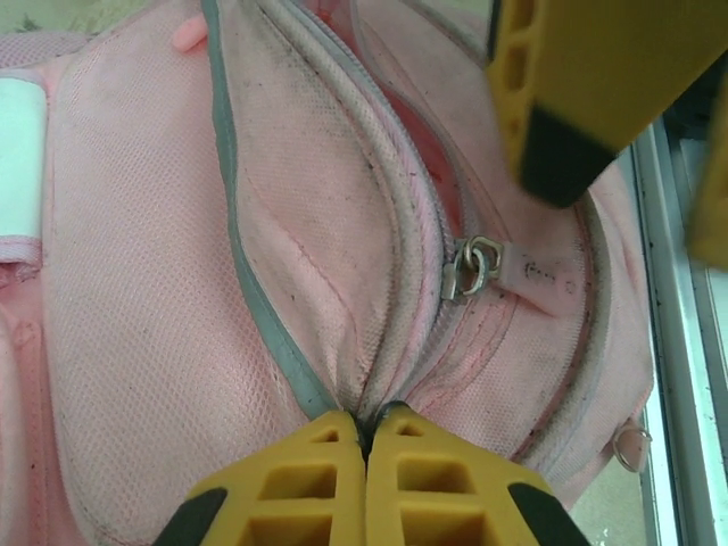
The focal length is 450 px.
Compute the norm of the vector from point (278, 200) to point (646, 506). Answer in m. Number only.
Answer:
0.207
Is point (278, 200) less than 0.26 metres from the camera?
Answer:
yes
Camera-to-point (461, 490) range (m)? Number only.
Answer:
0.068
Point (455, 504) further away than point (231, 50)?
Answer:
no
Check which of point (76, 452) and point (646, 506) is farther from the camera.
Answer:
point (646, 506)
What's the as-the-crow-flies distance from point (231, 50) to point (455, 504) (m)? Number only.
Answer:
0.126
